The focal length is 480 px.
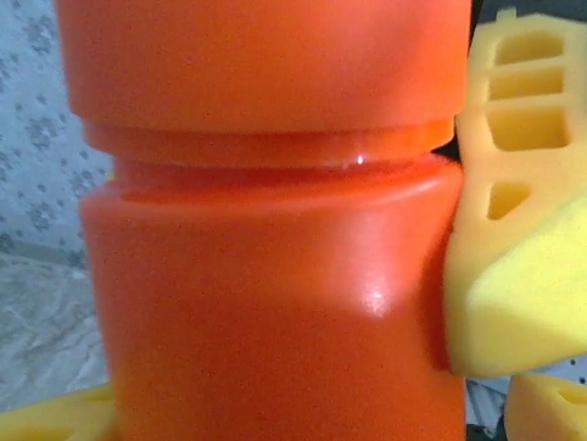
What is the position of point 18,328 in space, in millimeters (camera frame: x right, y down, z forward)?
(-315, 124, 574)

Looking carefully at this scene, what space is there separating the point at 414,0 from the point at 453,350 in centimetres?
4.0

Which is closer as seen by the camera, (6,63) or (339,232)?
(339,232)

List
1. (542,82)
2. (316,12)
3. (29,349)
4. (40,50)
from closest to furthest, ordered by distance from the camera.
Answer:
1. (316,12)
2. (542,82)
3. (29,349)
4. (40,50)

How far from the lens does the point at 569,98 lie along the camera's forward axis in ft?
0.205

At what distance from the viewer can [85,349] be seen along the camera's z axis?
56.7 centimetres

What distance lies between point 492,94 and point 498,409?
2.121ft

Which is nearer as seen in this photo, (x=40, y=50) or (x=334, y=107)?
(x=334, y=107)

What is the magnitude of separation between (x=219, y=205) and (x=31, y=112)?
72.2 cm

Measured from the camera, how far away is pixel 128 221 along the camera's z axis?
0.052 m

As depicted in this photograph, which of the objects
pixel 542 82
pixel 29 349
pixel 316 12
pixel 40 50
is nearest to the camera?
pixel 316 12

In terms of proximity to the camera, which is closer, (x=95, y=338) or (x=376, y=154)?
(x=376, y=154)

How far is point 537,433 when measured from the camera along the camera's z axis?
0.251 ft

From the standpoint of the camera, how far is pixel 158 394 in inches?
2.24

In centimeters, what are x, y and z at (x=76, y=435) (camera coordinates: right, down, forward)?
(-2.9, 2.9, 6.7)

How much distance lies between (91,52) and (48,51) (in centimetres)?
67.6

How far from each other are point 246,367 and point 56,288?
26.45 inches

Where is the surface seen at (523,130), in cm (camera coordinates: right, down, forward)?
(3.2, -1.2, 6.4)

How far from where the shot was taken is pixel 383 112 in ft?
0.165

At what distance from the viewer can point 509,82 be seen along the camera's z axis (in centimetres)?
7.1

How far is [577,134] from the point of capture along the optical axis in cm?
5.7

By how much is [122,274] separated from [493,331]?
0.043 m

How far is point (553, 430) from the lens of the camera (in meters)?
0.071
